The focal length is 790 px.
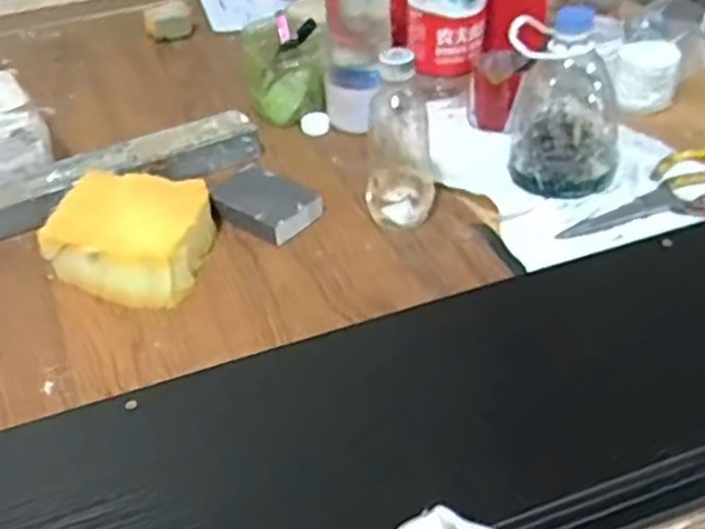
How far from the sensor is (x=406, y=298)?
27.33 inches

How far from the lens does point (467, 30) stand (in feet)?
3.017

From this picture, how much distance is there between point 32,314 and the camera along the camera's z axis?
2.275 feet

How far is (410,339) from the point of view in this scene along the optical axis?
1021 mm

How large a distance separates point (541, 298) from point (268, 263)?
337 millimetres

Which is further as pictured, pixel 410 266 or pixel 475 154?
pixel 475 154

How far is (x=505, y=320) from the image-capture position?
3.113ft

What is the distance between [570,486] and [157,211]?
0.612 m

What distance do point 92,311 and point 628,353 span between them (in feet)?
1.825

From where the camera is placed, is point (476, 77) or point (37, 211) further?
point (476, 77)

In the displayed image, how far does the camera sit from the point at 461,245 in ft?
2.473

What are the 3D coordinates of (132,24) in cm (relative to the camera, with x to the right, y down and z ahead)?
(-33.7, -36.7, 121.9)

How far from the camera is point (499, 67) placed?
0.931 meters

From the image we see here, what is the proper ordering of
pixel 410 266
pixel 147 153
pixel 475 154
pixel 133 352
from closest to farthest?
1. pixel 133 352
2. pixel 410 266
3. pixel 147 153
4. pixel 475 154

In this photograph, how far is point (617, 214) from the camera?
78.0 centimetres

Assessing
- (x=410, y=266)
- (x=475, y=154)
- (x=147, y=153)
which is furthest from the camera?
(x=475, y=154)

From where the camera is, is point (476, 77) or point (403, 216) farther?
point (476, 77)

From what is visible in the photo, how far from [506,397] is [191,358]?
0.483 m

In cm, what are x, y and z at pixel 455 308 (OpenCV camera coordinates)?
(12.5, 5.5, 97.7)

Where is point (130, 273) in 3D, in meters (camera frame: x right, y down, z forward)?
(-0.196, 0.008, 0.689)

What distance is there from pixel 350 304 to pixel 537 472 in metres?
0.452

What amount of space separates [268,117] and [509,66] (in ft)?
0.930

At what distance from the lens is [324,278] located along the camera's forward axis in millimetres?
725
